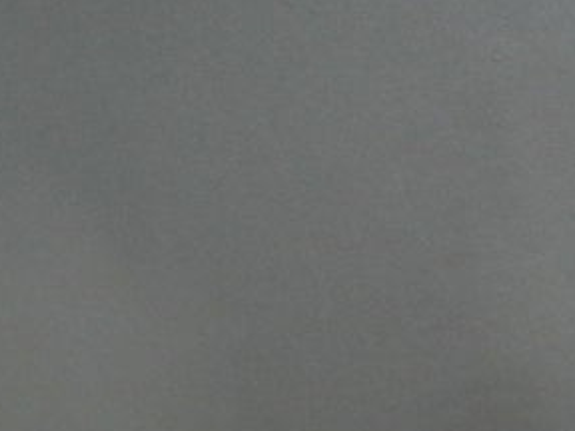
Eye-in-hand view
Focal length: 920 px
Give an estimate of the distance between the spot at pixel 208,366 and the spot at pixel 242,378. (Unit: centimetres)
1.1cm
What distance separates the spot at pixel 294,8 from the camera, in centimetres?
28.4cm
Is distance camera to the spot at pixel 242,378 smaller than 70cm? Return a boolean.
true
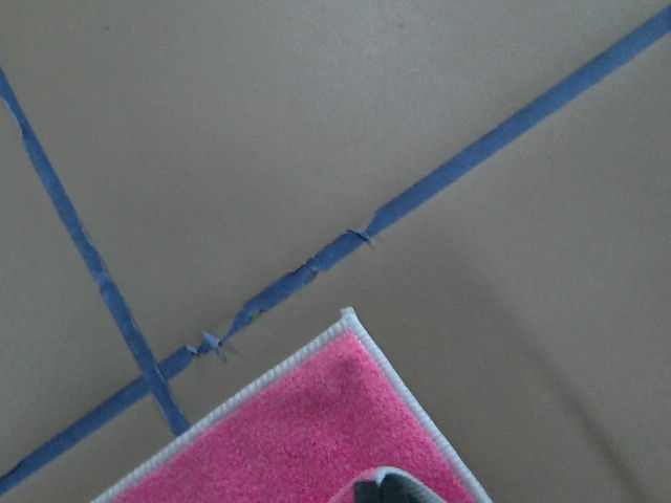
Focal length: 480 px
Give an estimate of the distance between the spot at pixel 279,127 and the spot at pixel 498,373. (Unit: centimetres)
16.2cm
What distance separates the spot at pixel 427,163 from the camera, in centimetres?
23.6cm
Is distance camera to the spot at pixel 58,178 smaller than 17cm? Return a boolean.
false
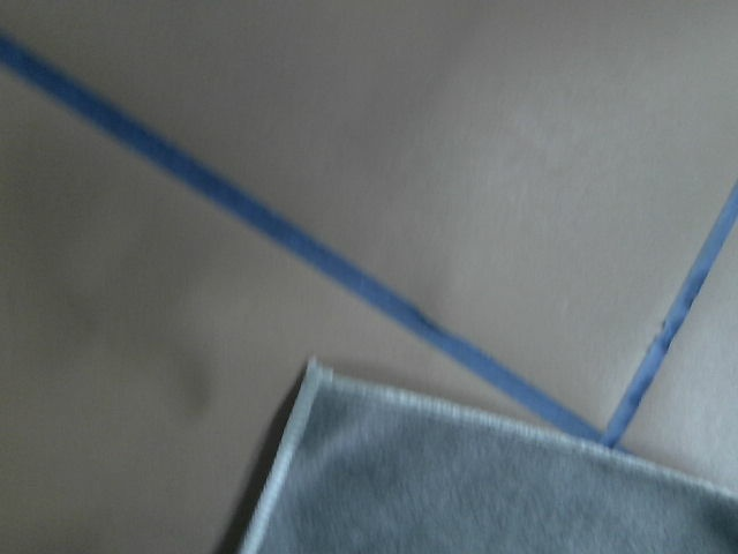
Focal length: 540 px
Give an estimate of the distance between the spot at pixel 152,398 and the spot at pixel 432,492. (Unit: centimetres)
11.7cm
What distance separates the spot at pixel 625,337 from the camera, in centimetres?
24.8cm
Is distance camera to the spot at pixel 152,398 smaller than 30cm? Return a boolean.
true
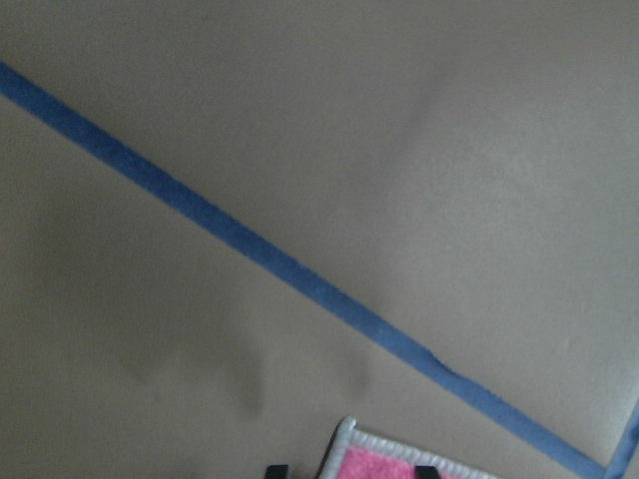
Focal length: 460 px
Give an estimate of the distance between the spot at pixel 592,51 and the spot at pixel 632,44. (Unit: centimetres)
2.6cm
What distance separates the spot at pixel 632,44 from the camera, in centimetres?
23.9cm
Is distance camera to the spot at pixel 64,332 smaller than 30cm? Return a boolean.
true
